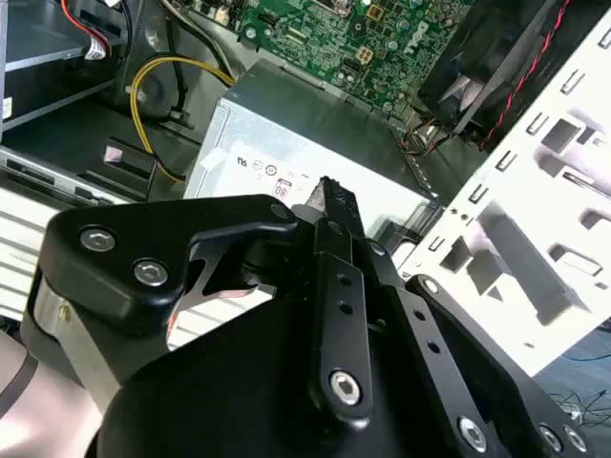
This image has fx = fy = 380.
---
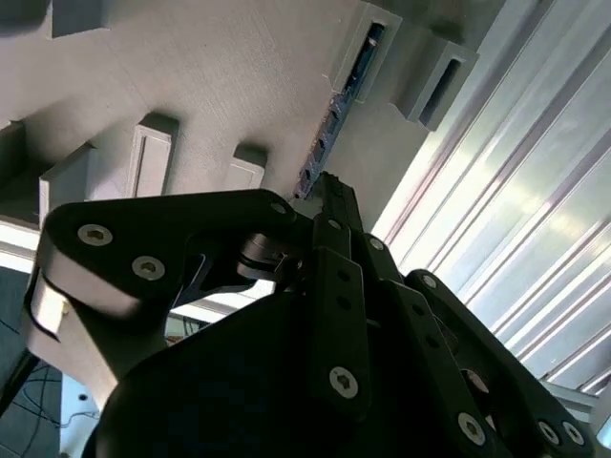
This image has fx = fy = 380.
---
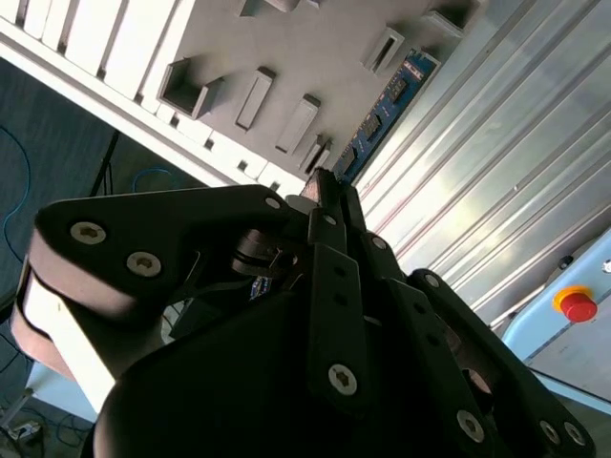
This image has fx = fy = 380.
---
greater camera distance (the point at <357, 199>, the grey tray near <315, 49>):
the grey tray near <315, 49>
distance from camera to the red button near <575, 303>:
0.37 m
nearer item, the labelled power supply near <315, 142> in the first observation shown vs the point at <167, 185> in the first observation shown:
the labelled power supply near <315, 142> in the first observation shown
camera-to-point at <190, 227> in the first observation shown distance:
0.09 m
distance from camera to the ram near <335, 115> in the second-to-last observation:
0.17 m
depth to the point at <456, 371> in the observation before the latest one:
0.08 m
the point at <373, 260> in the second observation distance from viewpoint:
0.12 m
